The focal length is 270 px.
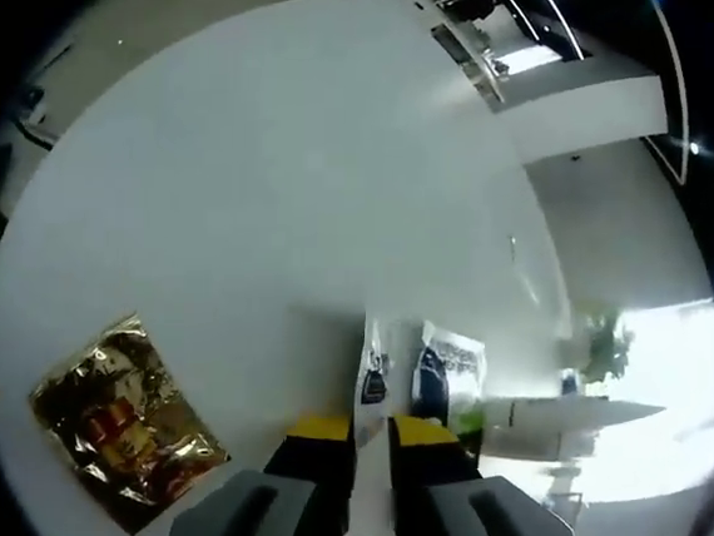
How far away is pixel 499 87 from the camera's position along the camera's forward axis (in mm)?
1995

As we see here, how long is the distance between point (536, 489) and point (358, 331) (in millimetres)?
814

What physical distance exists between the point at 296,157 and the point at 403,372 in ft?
0.436

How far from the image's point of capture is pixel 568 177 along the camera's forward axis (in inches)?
89.11

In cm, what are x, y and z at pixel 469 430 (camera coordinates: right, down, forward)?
(9.2, 13.3, 17.5)

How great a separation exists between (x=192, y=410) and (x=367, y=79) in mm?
259

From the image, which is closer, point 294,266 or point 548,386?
point 294,266

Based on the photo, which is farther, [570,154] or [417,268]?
[570,154]

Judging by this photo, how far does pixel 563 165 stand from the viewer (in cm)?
234.6

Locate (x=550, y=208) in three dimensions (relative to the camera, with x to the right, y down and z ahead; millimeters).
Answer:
(2158, -741, 2371)

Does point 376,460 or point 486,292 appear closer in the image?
point 376,460

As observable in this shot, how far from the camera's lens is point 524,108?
175.3 centimetres

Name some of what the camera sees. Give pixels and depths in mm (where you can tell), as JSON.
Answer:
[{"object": "crinkled gold foil packet", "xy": [124, 418]}, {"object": "white squeeze tube", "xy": [372, 378], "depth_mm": 122}, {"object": "round white desk", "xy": [277, 193], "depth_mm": 116}]

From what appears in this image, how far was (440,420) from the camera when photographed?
0.150 metres

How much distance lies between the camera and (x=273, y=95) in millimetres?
124

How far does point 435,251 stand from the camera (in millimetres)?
195

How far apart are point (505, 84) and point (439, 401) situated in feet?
10.070

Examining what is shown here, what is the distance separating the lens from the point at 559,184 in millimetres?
2338
